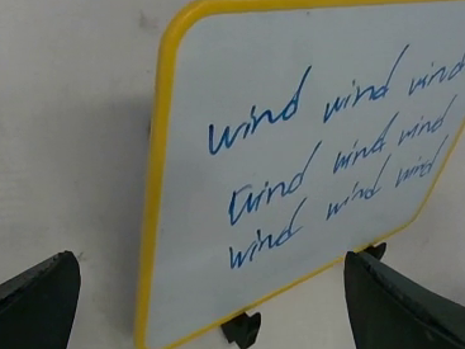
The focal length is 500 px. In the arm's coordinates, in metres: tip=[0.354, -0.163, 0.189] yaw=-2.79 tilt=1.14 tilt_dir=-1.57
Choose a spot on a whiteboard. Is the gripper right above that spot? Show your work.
Whiteboard: pixel (312, 113)
Going straight down, the gripper lands at: (43, 268)
Offset right in the picture ≈ 0.098 m
Offset up in the picture ≈ 0.081 m
Picture right, in the arm's axes = (cos(yaw), sin(yaw)) = (cos(-2.79), sin(-2.79)) = (-0.939, -0.344)
Picture up, in the arm's axes = (-sin(yaw), cos(yaw)) = (0.344, -0.939)
Move = offset right × picture right + offset up × picture up = 0.098 × (-0.939, -0.344) + 0.081 × (0.344, -0.939) = (-0.064, -0.110) m
Goal = tip + move = (0.354, -0.163) + (-0.064, -0.110) = (0.290, -0.273) m
Distance to move = √((-0.064)² + (-0.110)²) = 0.127 m
Lined up (within 0.02 m)? 0.127 ≥ 0.02, so no
